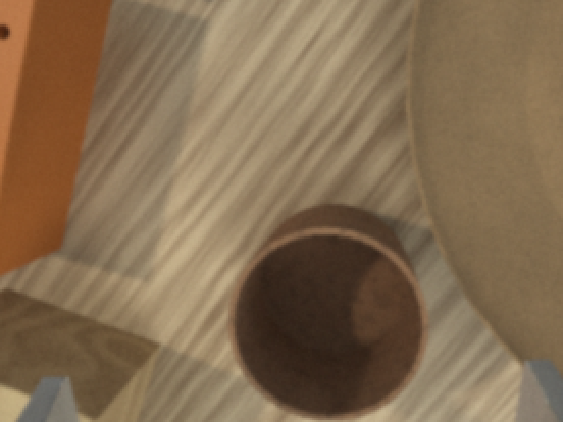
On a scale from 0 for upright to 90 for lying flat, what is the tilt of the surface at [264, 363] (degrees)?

Approx. 0 degrees

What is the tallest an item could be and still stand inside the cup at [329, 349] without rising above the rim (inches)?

Approx. 2.0 inches

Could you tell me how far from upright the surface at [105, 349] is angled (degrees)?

Approx. 0 degrees

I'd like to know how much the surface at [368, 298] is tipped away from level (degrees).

Approx. 0 degrees

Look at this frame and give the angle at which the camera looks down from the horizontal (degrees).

Approx. 79 degrees

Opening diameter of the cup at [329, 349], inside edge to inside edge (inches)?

Approx. 2.2 inches

